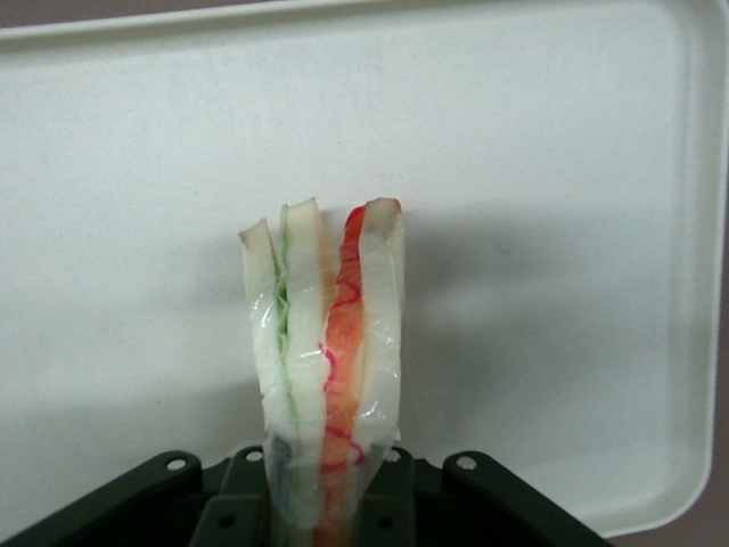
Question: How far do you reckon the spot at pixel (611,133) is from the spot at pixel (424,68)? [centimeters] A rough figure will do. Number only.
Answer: 9

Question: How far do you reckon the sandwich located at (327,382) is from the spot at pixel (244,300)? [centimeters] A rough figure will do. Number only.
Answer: 9

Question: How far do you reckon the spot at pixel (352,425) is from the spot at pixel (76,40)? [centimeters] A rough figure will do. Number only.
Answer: 18

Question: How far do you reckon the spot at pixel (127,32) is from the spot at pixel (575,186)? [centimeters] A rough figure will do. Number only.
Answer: 20

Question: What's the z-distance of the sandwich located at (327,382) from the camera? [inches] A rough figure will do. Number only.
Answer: 5

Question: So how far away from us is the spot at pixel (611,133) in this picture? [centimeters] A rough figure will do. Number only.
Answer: 19

